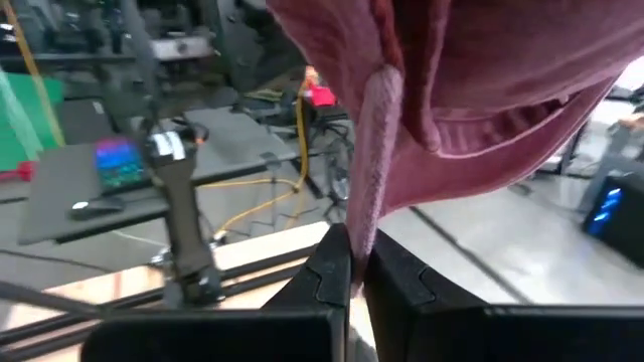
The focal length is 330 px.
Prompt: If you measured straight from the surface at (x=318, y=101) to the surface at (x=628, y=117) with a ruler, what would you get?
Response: 2.19 metres

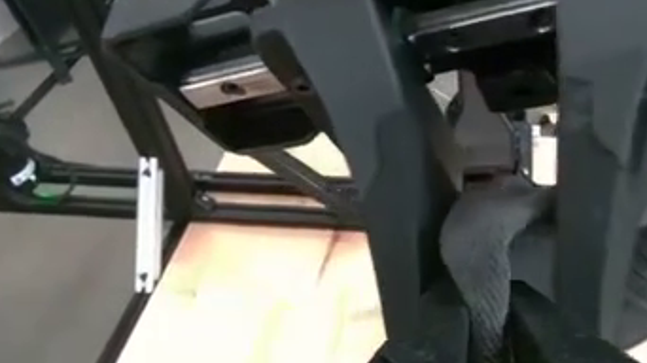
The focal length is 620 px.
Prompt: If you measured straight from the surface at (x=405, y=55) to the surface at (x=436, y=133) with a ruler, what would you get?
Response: 0.02 metres

